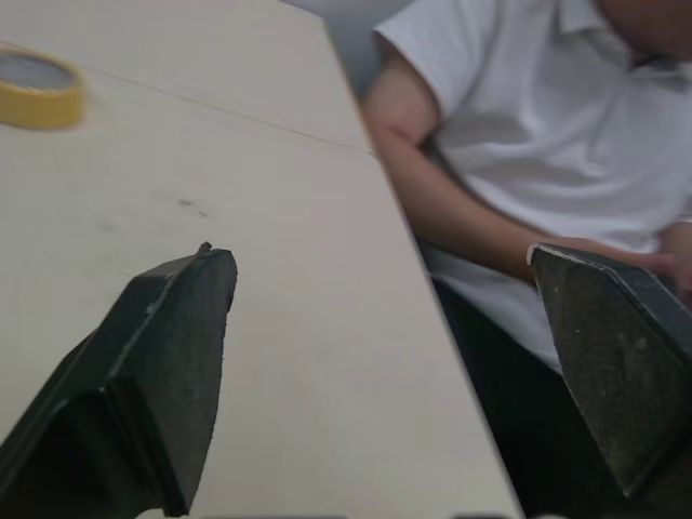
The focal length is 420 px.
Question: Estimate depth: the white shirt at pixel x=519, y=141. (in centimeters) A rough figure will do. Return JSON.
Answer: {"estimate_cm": 57}

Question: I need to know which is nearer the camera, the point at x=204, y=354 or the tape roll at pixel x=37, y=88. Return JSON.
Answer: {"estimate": "point at x=204, y=354"}

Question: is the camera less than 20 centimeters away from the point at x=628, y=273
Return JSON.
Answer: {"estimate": true}

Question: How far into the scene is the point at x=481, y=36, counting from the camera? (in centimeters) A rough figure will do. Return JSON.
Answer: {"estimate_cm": 54}

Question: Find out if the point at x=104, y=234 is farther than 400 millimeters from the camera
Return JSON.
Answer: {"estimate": false}

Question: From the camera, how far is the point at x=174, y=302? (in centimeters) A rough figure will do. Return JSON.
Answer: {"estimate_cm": 7}

